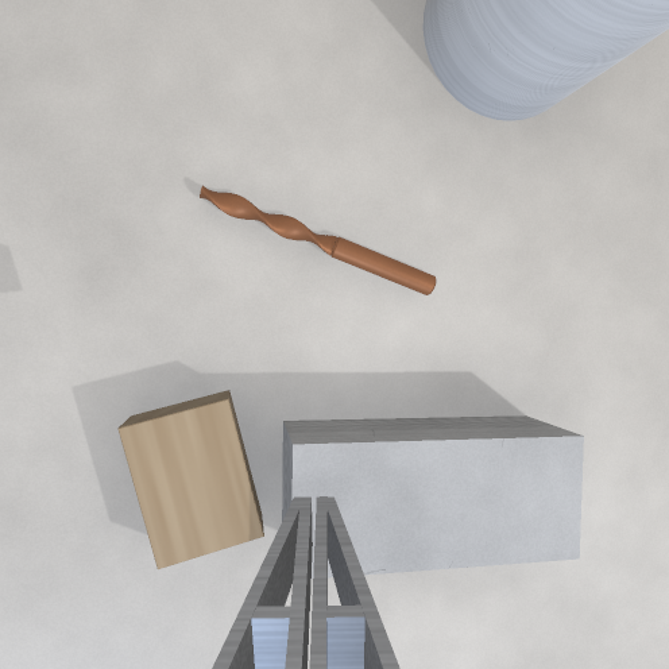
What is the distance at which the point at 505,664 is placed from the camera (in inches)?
8.85

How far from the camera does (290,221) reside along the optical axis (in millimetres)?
196

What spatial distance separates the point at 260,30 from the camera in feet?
0.649

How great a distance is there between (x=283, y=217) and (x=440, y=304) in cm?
7.0

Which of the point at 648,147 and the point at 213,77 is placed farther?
the point at 648,147

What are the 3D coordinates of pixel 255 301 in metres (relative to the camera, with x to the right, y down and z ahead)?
(-0.030, -0.012, 0.201)

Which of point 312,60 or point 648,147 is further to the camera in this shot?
point 648,147

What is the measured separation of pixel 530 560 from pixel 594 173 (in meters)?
0.156

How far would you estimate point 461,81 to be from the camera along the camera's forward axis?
20.0 centimetres

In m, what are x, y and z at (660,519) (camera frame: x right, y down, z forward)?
(0.144, 0.082, 0.235)

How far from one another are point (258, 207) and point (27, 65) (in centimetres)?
9.0

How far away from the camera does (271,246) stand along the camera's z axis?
201 mm

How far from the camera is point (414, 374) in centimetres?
21.3

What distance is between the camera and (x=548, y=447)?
0.183 metres

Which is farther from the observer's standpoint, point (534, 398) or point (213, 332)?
point (534, 398)

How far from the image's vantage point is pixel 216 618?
203mm

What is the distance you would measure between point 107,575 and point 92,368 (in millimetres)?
76

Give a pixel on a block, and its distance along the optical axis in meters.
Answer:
(192, 478), 0.177 meters
